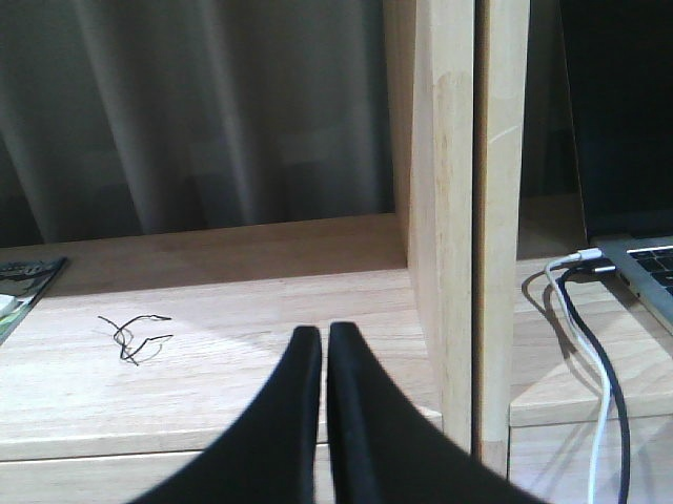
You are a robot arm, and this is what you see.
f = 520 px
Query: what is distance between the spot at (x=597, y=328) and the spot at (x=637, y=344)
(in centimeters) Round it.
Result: 3 cm
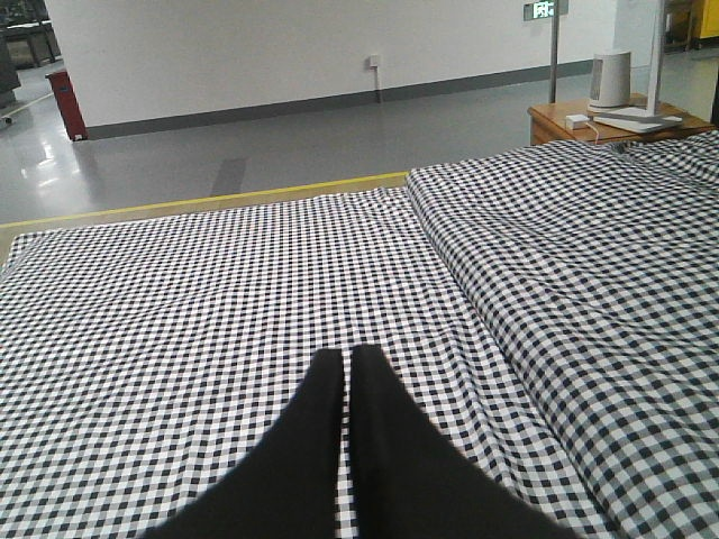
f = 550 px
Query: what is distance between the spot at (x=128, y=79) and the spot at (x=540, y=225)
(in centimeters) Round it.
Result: 423 cm
